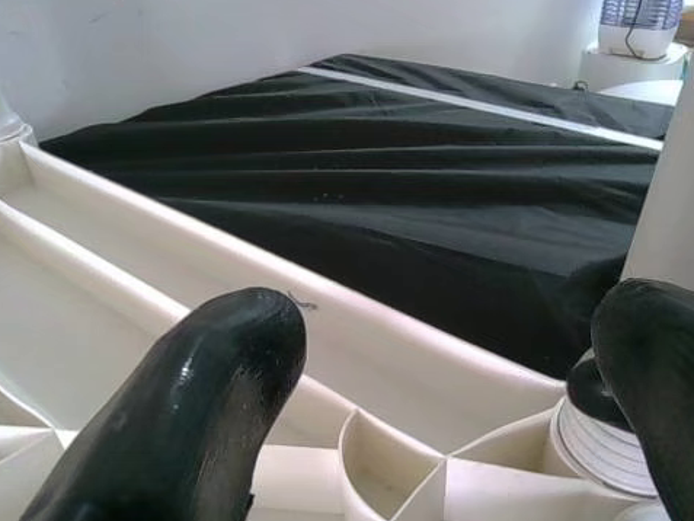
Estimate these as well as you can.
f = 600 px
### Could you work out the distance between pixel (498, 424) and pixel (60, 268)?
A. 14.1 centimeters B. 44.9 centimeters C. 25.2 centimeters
C.

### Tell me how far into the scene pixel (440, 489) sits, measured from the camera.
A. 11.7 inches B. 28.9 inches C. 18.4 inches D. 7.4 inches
D.

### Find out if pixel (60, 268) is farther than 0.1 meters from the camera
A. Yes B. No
A.

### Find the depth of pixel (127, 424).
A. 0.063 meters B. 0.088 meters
A.

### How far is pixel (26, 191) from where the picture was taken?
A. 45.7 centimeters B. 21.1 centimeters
A.

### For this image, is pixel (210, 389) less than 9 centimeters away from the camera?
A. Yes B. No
A.

